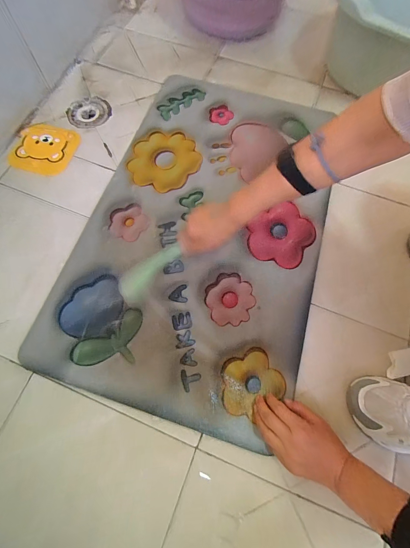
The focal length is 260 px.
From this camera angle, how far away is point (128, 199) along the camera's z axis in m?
0.54

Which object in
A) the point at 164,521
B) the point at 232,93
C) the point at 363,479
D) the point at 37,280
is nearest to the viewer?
the point at 363,479

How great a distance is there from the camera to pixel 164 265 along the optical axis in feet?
1.63

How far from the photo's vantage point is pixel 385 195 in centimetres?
57.7

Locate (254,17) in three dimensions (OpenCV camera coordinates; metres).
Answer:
(0.126, -0.650, 0.659)

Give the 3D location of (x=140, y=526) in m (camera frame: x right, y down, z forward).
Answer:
(-0.095, 0.370, 0.384)

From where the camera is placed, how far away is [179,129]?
0.62 m

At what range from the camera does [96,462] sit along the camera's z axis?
0.40 meters

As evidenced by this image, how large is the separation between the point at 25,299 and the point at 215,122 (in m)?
0.57

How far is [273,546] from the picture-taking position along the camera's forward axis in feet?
1.24

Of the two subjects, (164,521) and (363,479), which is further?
(164,521)

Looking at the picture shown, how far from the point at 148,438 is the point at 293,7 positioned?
3.454 feet

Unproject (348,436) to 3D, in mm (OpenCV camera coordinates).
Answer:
(233, 264, 433)

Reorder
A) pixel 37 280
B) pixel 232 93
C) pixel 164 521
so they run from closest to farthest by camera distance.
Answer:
pixel 164 521, pixel 37 280, pixel 232 93

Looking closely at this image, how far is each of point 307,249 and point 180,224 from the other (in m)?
0.26

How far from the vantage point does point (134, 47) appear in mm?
680

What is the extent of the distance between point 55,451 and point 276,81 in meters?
0.93

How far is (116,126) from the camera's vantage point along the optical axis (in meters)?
0.61

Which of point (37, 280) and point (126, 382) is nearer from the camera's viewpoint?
point (126, 382)

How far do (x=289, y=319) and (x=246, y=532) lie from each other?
0.32 meters

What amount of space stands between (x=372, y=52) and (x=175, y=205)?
61.7 centimetres

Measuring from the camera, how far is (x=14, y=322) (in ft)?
1.50
